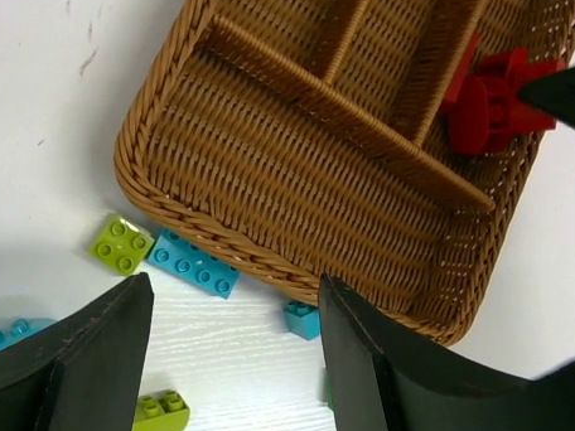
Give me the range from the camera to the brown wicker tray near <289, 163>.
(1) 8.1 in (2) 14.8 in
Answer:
2
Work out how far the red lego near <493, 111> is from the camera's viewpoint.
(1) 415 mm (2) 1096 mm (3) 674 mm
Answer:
1
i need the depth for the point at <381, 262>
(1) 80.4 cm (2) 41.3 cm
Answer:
2
